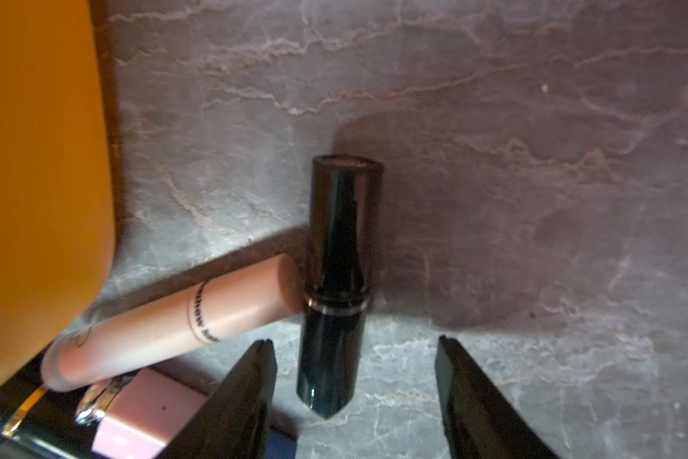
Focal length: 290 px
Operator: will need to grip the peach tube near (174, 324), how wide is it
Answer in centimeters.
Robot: 1.8 cm
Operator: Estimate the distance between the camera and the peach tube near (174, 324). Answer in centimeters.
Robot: 9.3 cm
